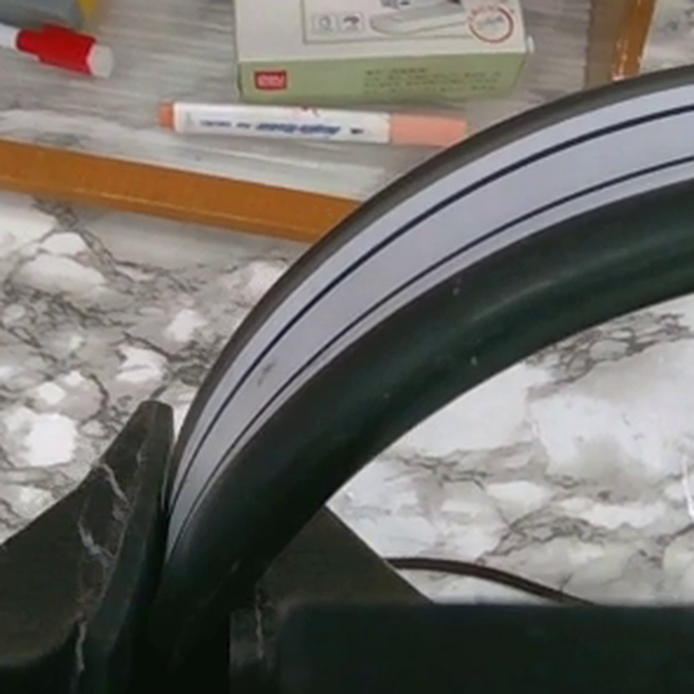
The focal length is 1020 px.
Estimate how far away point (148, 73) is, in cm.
43.6
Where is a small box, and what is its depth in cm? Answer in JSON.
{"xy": [366, 22], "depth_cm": 39.0}
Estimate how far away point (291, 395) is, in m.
0.079
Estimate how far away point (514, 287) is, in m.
0.073
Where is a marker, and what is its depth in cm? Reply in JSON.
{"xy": [62, 50], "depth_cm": 41.9}
